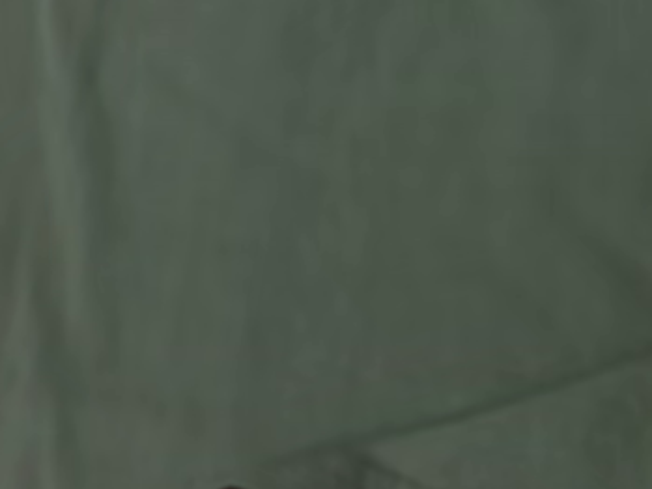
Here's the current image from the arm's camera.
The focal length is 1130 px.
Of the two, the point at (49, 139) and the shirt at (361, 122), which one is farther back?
The point at (49, 139), I'd say.

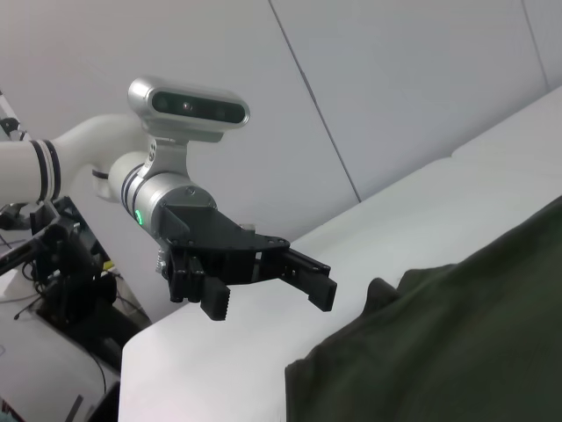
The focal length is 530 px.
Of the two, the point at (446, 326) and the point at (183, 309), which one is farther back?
The point at (183, 309), I'd say.

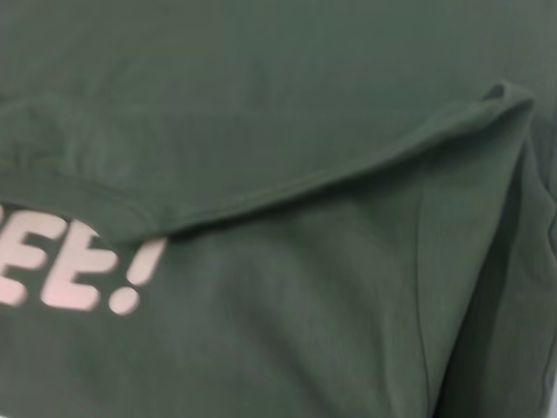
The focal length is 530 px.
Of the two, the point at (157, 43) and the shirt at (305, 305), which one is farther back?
The point at (157, 43), I'd say.

